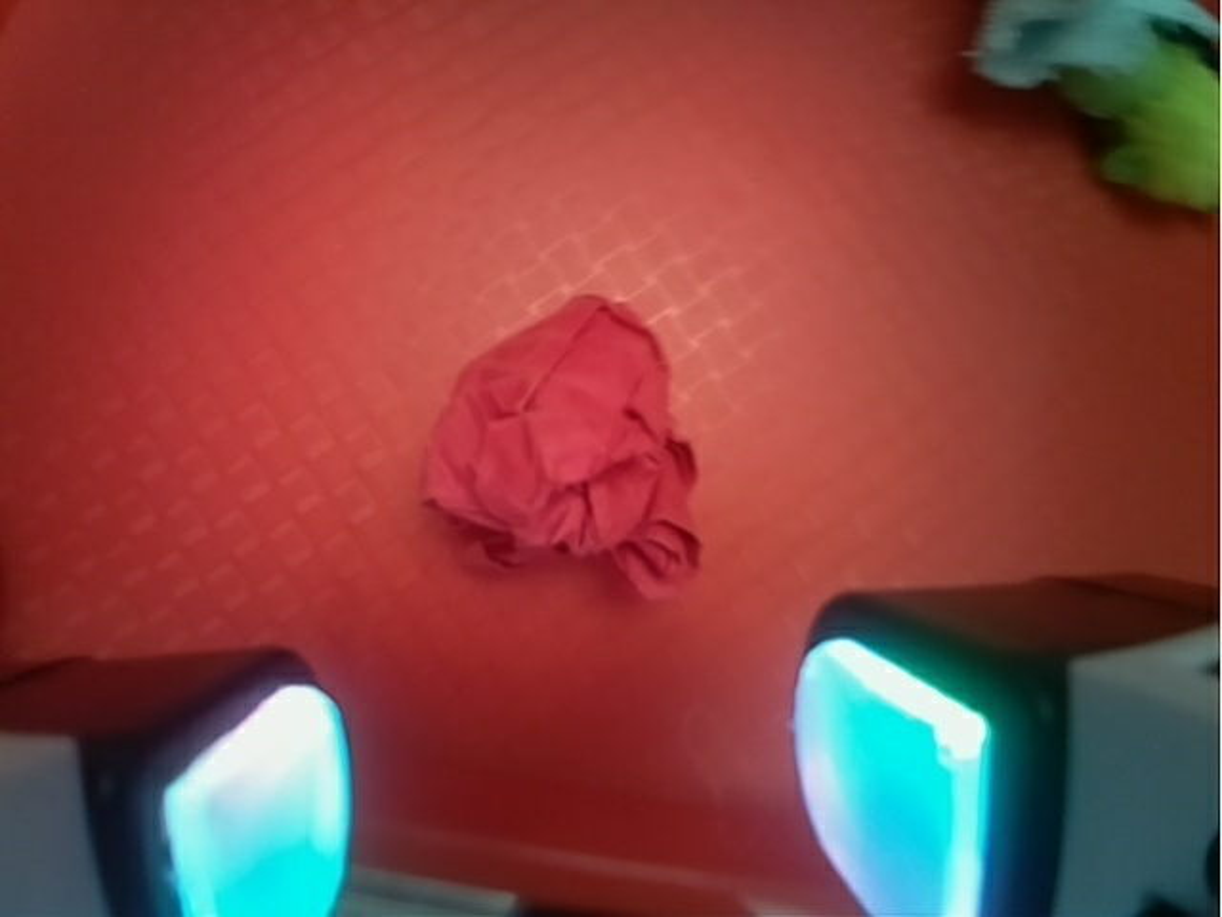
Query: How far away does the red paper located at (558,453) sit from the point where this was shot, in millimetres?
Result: The depth is 94 mm.
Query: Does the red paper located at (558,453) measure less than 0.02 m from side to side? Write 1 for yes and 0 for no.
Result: 0
